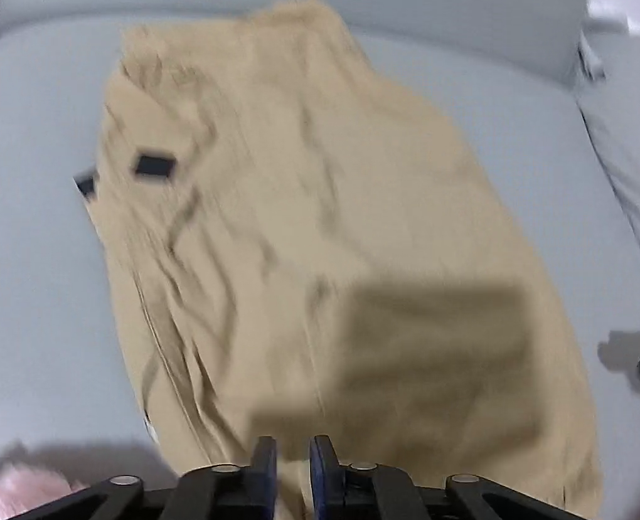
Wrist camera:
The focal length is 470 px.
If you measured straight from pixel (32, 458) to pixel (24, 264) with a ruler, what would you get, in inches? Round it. 5
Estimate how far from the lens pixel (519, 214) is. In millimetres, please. 374
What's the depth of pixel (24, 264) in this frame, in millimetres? 261
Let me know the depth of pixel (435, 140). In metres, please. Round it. 0.39
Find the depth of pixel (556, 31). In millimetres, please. 581
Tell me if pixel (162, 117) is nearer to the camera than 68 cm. Yes
